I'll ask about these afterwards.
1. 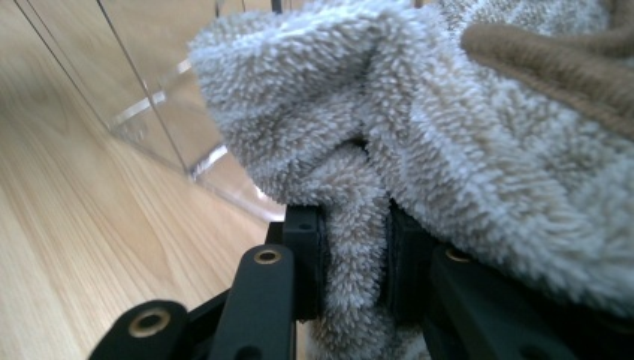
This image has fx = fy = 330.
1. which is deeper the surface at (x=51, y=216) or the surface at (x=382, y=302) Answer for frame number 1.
surface at (x=51, y=216)
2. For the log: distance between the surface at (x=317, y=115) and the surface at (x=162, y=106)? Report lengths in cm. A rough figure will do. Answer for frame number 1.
18
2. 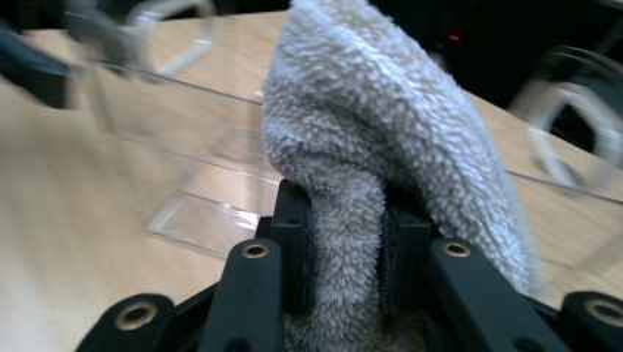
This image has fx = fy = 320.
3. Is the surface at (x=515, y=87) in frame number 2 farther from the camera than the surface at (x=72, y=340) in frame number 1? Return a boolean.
true
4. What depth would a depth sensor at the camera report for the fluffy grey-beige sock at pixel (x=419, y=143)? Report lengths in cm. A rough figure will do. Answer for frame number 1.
7
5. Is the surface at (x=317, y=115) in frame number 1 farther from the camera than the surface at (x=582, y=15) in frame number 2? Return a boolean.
false
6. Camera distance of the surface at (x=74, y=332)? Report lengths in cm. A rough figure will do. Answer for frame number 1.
13
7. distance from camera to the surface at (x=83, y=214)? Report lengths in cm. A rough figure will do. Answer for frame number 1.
17
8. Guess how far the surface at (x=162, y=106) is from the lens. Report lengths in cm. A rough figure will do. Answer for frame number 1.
22
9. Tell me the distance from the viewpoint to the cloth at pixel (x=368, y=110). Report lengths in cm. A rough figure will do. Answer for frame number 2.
7
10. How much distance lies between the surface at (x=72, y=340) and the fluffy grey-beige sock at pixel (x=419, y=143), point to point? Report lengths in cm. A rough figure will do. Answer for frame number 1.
15
